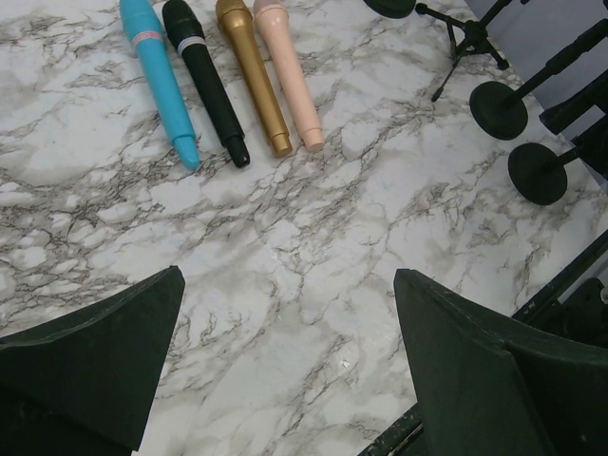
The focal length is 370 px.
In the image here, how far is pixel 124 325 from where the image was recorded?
10.3 cm

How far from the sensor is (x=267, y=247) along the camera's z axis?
44.9cm

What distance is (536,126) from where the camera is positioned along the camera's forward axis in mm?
659

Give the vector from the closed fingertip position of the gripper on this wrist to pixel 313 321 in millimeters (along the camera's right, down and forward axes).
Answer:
(14, 86, 289)

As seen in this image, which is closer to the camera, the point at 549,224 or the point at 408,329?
the point at 408,329

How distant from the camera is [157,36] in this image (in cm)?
45.0

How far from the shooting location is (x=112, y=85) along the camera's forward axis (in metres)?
0.454

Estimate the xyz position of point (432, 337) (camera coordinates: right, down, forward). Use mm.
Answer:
(36, 30, 105)

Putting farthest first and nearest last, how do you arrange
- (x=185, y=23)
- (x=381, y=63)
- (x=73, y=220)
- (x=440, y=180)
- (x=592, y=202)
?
(x=592, y=202) > (x=381, y=63) > (x=440, y=180) > (x=185, y=23) > (x=73, y=220)

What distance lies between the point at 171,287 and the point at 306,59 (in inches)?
19.78

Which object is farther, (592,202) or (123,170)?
(592,202)

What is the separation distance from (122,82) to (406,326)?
1.559ft

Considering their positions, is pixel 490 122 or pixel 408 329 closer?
pixel 408 329

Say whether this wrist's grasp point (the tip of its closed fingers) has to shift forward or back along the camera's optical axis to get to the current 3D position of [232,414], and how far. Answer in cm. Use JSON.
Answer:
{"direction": "forward", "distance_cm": 23.6}

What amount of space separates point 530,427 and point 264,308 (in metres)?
0.378

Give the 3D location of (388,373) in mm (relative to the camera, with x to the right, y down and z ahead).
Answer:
(98, 170, 445)

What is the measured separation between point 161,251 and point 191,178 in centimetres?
9.6

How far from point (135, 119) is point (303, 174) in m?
0.218

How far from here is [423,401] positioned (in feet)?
0.376

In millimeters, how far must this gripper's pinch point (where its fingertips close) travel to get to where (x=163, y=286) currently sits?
48

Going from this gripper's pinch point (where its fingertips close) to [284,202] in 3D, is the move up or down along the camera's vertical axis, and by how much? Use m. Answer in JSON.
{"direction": "up", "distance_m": 0.056}

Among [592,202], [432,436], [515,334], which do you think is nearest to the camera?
[515,334]

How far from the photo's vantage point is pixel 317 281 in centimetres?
45.5

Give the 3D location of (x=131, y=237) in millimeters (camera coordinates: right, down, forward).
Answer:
(-193, 5, 408)

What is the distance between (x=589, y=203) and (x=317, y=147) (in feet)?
1.643

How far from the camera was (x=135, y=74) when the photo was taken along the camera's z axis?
1.533 feet

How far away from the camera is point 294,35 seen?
56.1 centimetres
